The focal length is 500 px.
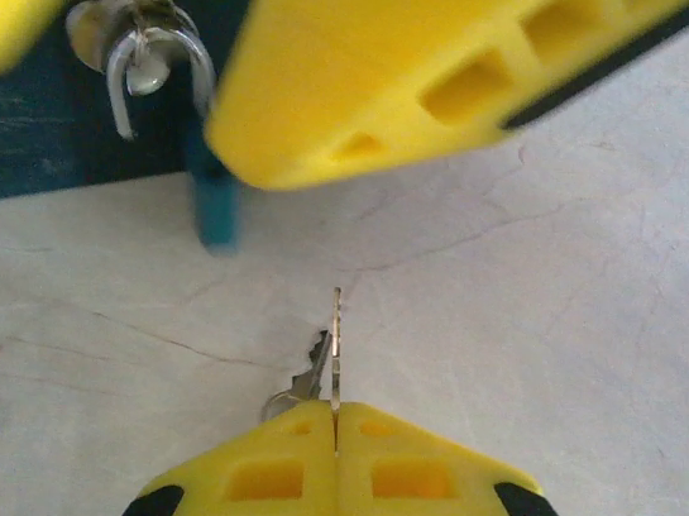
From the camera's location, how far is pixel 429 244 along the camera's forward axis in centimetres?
14.6

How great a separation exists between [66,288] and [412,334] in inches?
3.18

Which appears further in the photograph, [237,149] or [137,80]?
[137,80]

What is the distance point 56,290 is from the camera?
0.103 m

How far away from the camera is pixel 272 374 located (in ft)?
0.357

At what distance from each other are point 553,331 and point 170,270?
0.346 feet

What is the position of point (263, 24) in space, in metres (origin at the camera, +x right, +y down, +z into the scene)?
(-0.010, -0.029, 0.061)

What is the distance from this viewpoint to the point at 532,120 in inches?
2.52

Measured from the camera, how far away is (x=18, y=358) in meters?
0.094

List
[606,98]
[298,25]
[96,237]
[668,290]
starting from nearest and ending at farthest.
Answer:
[298,25]
[96,237]
[668,290]
[606,98]

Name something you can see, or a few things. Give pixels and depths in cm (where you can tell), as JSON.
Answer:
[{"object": "padlock", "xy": [216, 208], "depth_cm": 11.2}, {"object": "key", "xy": [336, 344]}]

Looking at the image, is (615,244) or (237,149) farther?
(615,244)

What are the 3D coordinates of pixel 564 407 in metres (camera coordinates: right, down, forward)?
(0.057, 0.039, 0.130)

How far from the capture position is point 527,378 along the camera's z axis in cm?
13.1

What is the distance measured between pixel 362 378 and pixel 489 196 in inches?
3.33

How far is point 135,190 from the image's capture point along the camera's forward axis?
0.124m

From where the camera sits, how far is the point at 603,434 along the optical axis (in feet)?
0.423

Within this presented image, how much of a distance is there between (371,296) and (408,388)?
0.082 feet
